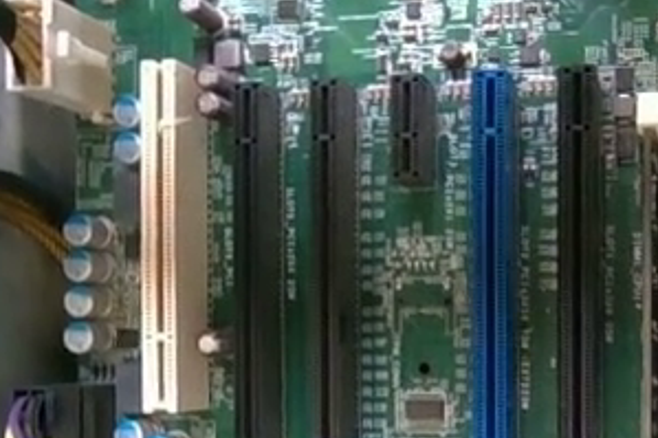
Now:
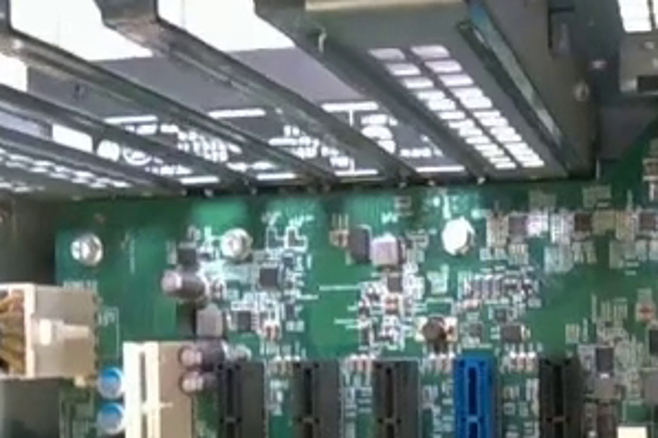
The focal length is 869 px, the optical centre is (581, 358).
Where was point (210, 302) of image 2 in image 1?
[228, 36]
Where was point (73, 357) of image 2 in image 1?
[91, 83]
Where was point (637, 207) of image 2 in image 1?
out of view
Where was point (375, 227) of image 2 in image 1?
out of view
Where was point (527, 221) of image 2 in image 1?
out of view
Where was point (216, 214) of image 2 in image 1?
out of view
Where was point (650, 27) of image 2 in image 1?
out of view
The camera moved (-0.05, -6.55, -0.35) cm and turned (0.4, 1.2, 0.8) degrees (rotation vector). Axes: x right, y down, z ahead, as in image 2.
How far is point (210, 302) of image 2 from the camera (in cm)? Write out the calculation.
In image 1: (228, 36)
Lens distortion: small
Without the rotation = (228, 36) rotated by (-0.4, -1.2, -0.8) degrees = (203, 45)
Parallax in y = 45 - 302 = -257 px
Pixels from centre = 45 - 358 = -313 px
Depth = (focal length · move down - pixels from centre · move ahead) / parallax = (869 · (-6.55) - (-313) · (-0.35)) / (-257) = (-5691.95 - 109.55) / (-257) = -5801.5 / (-257) = 22.6 cm
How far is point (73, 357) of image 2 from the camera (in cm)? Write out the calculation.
In image 1: (91, 83)
Lens distortion: small
Without the rotation = (91, 83) rotated by (-0.4, -1.2, -0.8) degrees = (64, 93)
Parallax in y = 93 - 357 = -264 px
Pixels from centre = 93 - 358 = -265 px
Depth = (focal length · move down - pixels from centre · move ahead) / parallax = (869 · (-6.55) - (-265) · (-0.35)) / (-264) = (-5691.95 - 92.75) / (-264) = -5784.7 / (-264) = 21.9 cm
